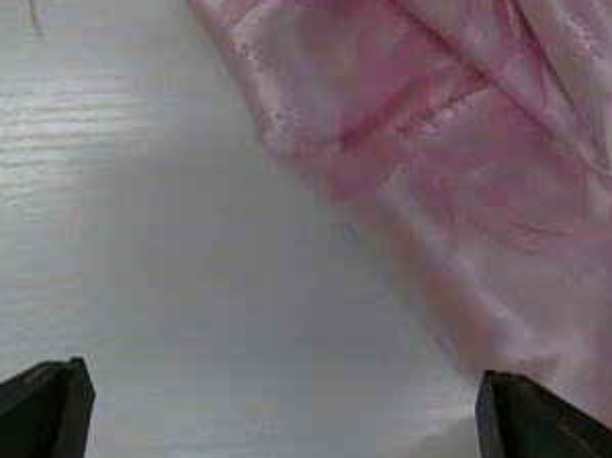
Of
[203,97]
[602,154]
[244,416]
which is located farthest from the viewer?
[244,416]

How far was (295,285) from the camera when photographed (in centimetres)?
30.5

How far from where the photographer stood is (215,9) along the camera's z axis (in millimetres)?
266

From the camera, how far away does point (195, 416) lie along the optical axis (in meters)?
0.306

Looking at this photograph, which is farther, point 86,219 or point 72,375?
point 86,219

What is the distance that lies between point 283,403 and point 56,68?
0.486 ft

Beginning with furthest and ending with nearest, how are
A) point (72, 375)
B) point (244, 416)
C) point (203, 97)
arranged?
point (244, 416) → point (203, 97) → point (72, 375)

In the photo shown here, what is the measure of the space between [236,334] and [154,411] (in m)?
0.043

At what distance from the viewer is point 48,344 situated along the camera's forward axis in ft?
0.959

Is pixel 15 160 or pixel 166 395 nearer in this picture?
pixel 15 160

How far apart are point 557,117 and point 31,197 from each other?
7.17 inches

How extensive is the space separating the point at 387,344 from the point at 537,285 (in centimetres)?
6.4

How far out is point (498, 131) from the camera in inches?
11.05

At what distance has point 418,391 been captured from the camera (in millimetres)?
318

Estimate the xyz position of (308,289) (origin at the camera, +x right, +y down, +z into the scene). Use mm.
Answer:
(1, 23, 306)

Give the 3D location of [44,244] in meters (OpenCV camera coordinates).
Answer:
(-0.093, 0.006, 0.287)

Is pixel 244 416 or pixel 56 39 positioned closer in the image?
pixel 56 39

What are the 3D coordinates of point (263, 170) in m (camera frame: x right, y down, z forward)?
(-0.016, -0.021, 0.297)

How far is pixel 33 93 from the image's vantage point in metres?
0.278

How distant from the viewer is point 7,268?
0.286 metres

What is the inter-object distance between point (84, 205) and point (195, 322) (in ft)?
0.192

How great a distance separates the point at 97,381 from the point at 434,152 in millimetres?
149

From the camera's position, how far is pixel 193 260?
298 millimetres
